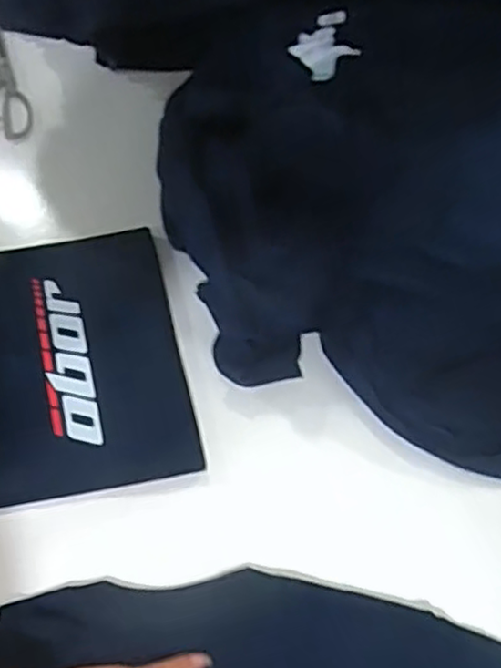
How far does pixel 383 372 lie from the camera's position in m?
0.68

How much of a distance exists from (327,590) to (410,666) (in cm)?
8.6

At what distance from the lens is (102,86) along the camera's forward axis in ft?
2.94

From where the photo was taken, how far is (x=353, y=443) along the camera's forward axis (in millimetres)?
652

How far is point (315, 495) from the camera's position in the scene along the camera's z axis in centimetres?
61.5

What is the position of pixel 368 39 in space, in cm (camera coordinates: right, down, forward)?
(13.3, -34.1, 85.9)

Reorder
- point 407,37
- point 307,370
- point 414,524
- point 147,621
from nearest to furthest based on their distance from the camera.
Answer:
point 147,621 < point 414,524 < point 307,370 < point 407,37

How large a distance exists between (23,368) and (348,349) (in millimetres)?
325

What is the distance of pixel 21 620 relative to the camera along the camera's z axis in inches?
20.16

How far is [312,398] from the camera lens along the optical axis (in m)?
0.67

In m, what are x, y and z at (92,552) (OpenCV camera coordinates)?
(-0.142, 0.198, 0.569)

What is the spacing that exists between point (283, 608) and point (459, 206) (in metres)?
0.43

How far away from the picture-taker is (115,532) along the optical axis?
1.904ft

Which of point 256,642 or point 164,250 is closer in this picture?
point 256,642

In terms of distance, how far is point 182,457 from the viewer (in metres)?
0.62

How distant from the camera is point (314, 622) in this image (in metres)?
0.55

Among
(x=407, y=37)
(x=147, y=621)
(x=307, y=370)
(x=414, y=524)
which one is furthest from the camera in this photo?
(x=407, y=37)

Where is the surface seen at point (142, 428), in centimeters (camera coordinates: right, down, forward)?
(-10.3, 9.2, 62.2)

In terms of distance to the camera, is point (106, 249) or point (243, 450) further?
point (106, 249)

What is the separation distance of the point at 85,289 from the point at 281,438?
10.33 inches

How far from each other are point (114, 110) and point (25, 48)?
0.20 metres

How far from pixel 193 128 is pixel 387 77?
28.6 centimetres

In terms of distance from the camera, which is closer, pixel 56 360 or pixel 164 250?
pixel 56 360
